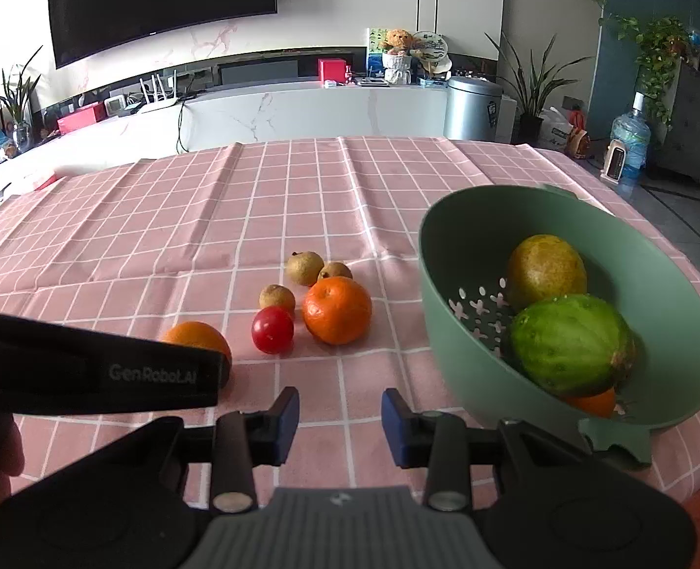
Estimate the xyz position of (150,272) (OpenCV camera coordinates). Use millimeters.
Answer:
(-175, -13, 289)

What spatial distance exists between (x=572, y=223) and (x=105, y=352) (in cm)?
28.9

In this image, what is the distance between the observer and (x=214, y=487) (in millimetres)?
57

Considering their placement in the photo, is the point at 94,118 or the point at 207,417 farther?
the point at 94,118

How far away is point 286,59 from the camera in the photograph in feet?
5.275

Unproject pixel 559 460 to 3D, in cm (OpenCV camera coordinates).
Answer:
(4.8, 3.9, 6.7)

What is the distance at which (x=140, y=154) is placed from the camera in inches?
58.93

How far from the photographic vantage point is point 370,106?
5.130ft

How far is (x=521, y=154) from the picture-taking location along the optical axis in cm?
54.9

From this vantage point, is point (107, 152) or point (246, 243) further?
point (107, 152)

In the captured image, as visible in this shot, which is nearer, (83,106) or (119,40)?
(119,40)

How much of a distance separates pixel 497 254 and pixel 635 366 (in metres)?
0.134

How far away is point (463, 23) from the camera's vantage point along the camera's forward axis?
152.0 centimetres

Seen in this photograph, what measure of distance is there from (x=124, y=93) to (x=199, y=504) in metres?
2.071

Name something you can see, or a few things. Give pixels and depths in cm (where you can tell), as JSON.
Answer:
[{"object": "green bowl", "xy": [450, 293]}, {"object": "pear", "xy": [546, 271], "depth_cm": 20.8}, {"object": "cucumber", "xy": [570, 344], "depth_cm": 9.0}]

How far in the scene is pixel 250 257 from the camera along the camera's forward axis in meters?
0.300

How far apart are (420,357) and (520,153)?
0.493 metres

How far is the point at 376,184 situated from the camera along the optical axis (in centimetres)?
41.8
